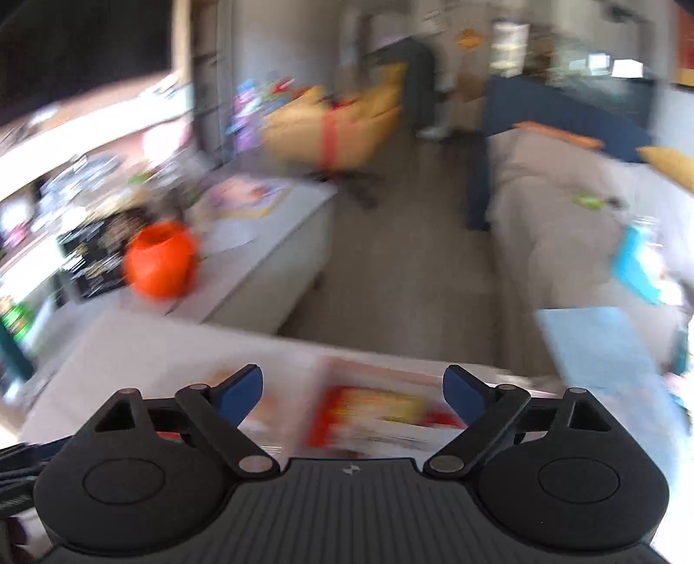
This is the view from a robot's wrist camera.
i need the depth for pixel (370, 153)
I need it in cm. 170 cm
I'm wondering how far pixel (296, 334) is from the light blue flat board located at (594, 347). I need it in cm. 91 cm
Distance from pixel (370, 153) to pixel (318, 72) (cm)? 295 cm
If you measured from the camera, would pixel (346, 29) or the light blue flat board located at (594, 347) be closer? the light blue flat board located at (594, 347)
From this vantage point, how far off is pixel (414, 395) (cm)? 25 cm
